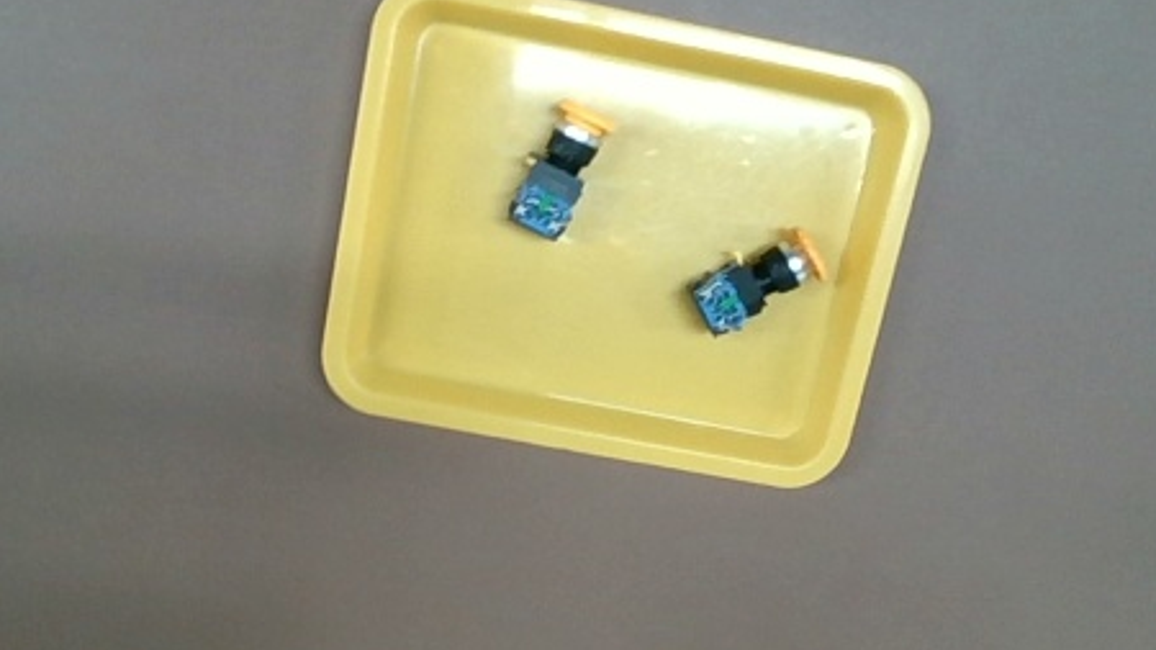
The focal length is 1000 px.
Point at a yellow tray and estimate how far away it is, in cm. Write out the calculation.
Location: (471, 322)
Edges: (347, 181), (886, 289)
Apparent size = √((886 − 347)² + (289 − 181)²) = 550 px
Real size ≈ 33.9 cm
Depth = focal length × real size / apparent size = 1000 × 33.9 / 550 = 61.6 cm
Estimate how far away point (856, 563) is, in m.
0.670
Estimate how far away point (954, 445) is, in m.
0.654
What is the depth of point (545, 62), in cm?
60.5
